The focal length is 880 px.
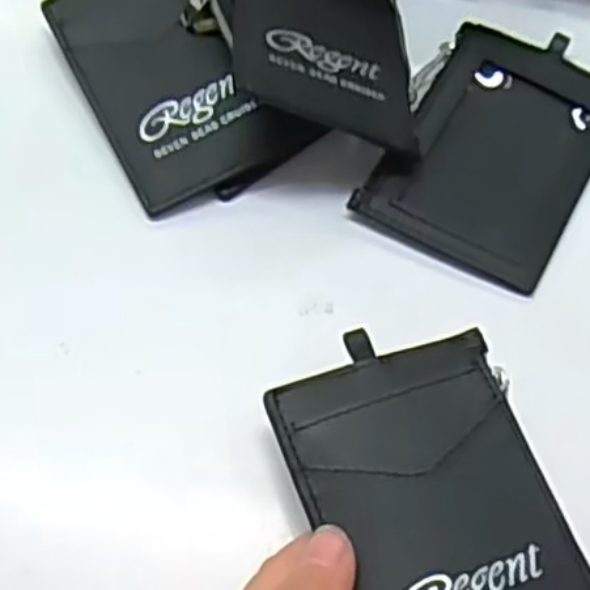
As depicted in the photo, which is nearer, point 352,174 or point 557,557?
point 557,557

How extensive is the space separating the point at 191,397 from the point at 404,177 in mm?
114

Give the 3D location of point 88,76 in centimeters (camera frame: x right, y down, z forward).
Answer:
(-8.0, -8.4, 35.0)

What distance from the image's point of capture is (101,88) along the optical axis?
346 millimetres

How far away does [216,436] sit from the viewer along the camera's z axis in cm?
28.4

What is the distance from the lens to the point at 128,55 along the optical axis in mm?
352

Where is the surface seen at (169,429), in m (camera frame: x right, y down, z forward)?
(-0.041, 0.044, 0.286)

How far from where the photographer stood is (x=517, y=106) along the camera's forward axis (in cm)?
35.1

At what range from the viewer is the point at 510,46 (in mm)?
370

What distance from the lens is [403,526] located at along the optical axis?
0.246 meters

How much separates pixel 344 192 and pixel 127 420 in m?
0.116

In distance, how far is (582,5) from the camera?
394mm

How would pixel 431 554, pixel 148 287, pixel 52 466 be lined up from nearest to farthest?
1. pixel 431 554
2. pixel 52 466
3. pixel 148 287

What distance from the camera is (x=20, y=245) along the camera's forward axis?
0.322 m

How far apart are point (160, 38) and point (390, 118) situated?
0.099m

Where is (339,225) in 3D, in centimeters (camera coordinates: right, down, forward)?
(1.6, -2.5, 32.4)

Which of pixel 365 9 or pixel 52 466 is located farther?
pixel 365 9

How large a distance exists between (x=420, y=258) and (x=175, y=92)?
0.113 meters

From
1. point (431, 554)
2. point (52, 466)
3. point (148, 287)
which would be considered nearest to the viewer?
point (431, 554)

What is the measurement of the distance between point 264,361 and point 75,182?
0.104m

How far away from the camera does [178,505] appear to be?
10.76 inches

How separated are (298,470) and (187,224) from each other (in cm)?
11.3

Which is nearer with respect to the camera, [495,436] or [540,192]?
[495,436]
